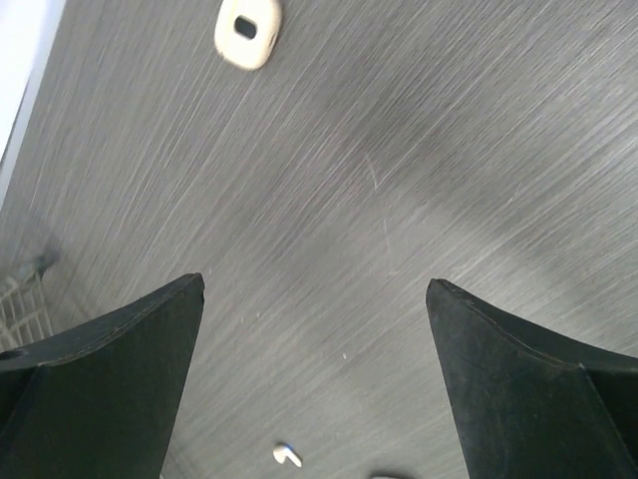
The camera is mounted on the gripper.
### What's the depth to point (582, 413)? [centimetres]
6.1

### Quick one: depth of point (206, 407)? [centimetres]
44.5

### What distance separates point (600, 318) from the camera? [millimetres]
256

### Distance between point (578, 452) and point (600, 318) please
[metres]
0.238

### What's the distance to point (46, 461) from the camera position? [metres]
0.069

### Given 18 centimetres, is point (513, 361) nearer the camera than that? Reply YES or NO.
YES

